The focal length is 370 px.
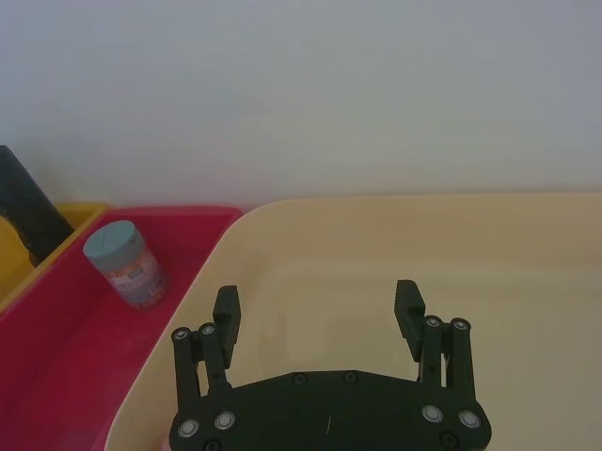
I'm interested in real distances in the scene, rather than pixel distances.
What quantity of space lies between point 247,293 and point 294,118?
0.539ft

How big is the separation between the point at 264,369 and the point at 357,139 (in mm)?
203

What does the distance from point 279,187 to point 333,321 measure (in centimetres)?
13.5

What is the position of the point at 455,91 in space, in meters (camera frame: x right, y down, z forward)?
(0.106, -0.093, 0.255)

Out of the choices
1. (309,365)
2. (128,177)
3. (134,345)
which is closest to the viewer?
(309,365)

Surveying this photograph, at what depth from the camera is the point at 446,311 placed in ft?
0.998

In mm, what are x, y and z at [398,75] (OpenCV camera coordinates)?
(66, -104, 256)

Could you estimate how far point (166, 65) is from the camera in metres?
0.303

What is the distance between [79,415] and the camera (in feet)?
0.987

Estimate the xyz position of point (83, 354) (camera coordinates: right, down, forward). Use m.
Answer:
(-0.208, 0.123, 0.346)

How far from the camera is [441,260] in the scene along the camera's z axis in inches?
12.98

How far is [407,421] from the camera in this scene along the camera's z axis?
10.1cm

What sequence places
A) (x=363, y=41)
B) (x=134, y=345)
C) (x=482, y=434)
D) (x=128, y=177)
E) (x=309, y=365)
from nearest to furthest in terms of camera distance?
(x=482, y=434), (x=363, y=41), (x=309, y=365), (x=134, y=345), (x=128, y=177)

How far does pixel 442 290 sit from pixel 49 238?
40.6 cm

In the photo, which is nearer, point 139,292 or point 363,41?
point 363,41

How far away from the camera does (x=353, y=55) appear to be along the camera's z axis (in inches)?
10.02

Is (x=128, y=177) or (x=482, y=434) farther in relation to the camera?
(x=128, y=177)

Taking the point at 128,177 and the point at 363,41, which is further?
the point at 128,177

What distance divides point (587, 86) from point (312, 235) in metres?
0.229

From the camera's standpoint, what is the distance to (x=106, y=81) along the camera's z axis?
12.99 inches

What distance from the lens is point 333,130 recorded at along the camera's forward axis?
0.299 meters

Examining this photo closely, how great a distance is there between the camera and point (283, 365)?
0.302m

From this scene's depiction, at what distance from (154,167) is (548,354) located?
38.5cm
